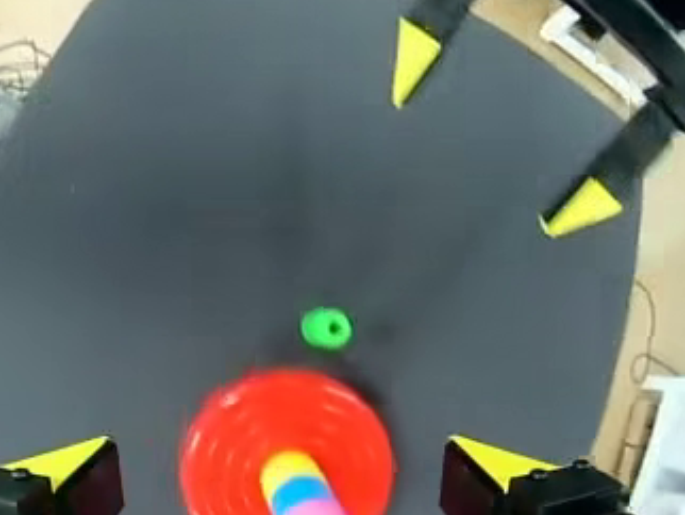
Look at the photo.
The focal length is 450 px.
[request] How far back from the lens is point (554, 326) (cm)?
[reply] 42.4
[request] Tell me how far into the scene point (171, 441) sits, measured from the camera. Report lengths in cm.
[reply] 31.5
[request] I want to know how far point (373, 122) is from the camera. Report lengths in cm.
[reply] 40.3
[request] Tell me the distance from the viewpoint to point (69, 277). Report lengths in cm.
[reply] 31.3
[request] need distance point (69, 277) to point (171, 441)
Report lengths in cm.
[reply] 15.6
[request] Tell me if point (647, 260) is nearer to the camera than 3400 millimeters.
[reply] Yes
